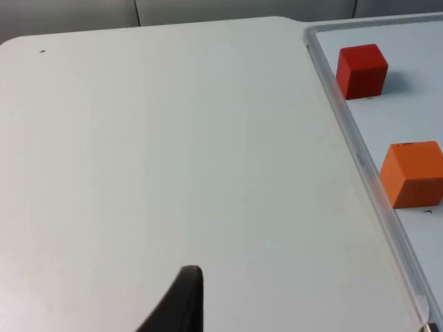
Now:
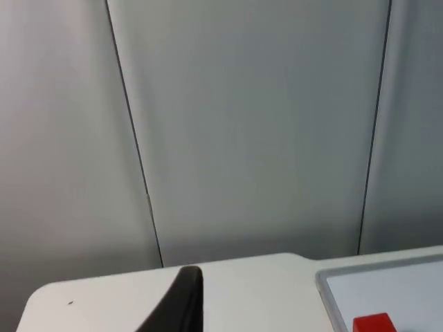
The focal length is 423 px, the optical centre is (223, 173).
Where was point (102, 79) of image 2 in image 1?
out of view
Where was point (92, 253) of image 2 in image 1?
[64, 11]
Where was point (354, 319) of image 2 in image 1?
[341, 50]
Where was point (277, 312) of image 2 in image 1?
[261, 61]
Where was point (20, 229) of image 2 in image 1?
out of view
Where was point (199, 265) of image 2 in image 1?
[181, 26]
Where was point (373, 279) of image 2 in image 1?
[364, 34]
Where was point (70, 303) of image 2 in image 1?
[43, 52]
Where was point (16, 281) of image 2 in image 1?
out of view
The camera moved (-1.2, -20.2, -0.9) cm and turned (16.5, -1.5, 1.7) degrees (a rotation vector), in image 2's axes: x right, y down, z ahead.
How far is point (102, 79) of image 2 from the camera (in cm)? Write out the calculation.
Match in image 1: out of view, so can't triangulate
Depth by eye ≈ 62.4 cm
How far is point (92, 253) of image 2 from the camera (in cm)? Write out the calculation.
Match in image 1: (64, 11)
Lens distortion: small
Without the rotation = (64, 11) rotated by (-16.5, 1.5, -1.7) degrees = (83, 145)
Disparity in y = 145 - 253 = -108 px
Pixels from centre = 145 - 173 = -28 px
Depth = (focal length * move down - pixels from centre * move ahead) / disparity = (423 * (-20.2) - (-28) * (-0.9)) / (-108) = (-8544.6 - 25.2) / (-108) = -8569.8 / (-108) = 79.3 cm
